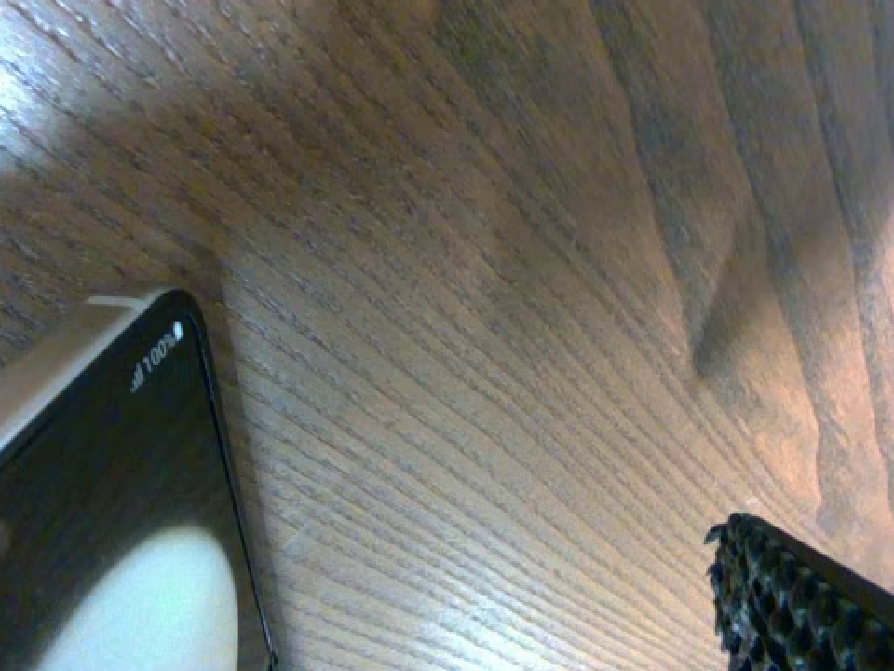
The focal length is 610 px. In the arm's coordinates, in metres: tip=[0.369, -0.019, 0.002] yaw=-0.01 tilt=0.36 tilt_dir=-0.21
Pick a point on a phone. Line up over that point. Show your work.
Phone: at (53, 534)
Where the gripper would land: (419, 486)
Error right in the picture ~ -0.044 m
Error up in the picture ~ 0.033 m (measured in the arm's xy plane; from this camera angle, the point appears below the landing spot)
Picture right, in the arm's axes = (cos(yaw), sin(yaw)) = (cos(-0.01), sin(-0.01)) = (1.000, -0.010)
Picture up, in the arm's axes = (-sin(yaw), cos(yaw)) = (0.010, 1.000)
Move = error right * picture right + error up * picture up = -0.044 * (1.000, -0.010) + 0.033 * (0.010, 1.000) = (-0.044, 0.033) m
New position = tip + move = (0.369, -0.019) + (-0.044, 0.033) = (0.325, 0.014) m
Length of the move = sqrt((-0.044)**2 + 0.033**2) = 0.055 m
Lined up to begin with (within 0.02 m)? 0.055 >= 0.02, so no
